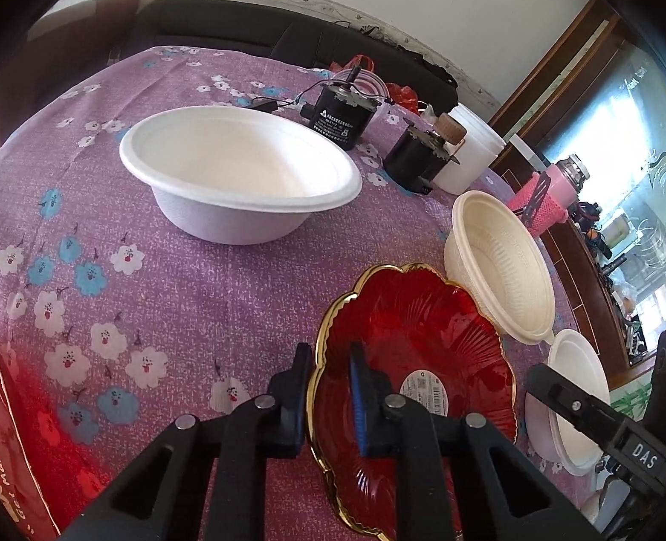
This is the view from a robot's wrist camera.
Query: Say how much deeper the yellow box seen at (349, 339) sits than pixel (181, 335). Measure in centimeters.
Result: I'd need a view that shows the yellow box, and this one doesn't.
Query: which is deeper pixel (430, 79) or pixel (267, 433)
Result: Pixel (430, 79)
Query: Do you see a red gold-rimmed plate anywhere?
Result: Yes
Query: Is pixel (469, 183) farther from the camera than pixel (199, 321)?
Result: Yes
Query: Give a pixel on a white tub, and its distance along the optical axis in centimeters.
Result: (467, 157), 26.8 centimeters
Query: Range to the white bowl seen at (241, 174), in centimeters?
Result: ~16.4 centimeters
